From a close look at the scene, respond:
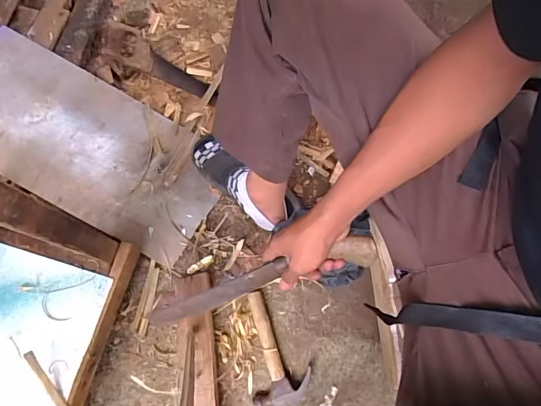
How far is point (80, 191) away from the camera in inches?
32.32

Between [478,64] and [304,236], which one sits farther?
[304,236]

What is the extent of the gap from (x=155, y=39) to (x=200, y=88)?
0.158 meters

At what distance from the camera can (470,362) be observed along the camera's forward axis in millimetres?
405

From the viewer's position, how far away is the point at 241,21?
1.721 ft

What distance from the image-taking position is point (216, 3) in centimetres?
98.7

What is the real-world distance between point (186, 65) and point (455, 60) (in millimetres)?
687

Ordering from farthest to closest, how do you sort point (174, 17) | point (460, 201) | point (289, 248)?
point (174, 17) → point (289, 248) → point (460, 201)

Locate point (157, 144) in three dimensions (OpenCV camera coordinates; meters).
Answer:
(-0.246, -0.127, 0.875)

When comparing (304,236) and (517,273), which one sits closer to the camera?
(517,273)

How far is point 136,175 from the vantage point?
0.859 meters

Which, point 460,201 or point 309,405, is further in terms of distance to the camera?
point 309,405

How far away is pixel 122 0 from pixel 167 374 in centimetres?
84.3

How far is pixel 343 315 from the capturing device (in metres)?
0.817

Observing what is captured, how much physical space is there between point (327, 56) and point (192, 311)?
40.5 cm

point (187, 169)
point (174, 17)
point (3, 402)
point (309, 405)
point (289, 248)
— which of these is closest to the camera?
point (289, 248)

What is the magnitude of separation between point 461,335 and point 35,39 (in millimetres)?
969

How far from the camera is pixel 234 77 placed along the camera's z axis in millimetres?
583

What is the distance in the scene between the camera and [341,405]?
767 millimetres

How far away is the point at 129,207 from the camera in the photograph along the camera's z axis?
83.1 cm

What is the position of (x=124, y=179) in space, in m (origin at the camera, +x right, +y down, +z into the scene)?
(-0.309, -0.050, 0.850)

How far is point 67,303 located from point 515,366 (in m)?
0.659

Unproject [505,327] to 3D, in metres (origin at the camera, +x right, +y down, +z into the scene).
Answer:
(0.223, 0.117, 0.381)
